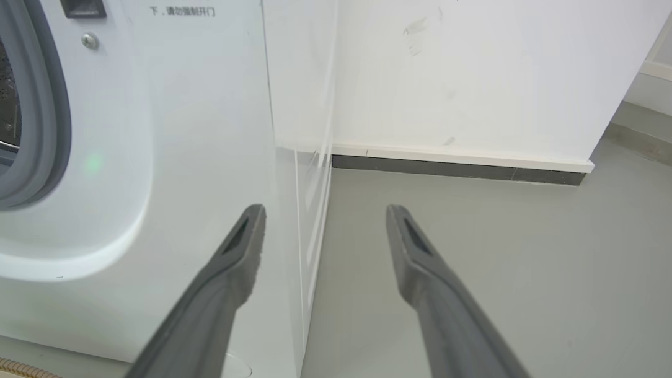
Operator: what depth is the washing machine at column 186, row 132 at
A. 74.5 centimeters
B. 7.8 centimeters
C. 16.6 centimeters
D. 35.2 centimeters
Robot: C. 16.6 centimeters
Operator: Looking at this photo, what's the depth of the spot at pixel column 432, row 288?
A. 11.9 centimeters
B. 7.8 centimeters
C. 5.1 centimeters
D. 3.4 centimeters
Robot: B. 7.8 centimeters
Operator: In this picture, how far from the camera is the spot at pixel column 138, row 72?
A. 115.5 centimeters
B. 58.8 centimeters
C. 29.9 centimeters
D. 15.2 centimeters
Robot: D. 15.2 centimeters
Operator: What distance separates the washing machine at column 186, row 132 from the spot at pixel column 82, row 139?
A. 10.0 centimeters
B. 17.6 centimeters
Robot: A. 10.0 centimeters
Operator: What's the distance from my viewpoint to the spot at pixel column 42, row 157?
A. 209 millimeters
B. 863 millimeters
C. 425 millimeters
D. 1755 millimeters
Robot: A. 209 millimeters
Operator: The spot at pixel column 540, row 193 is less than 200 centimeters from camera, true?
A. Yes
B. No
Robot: A. Yes
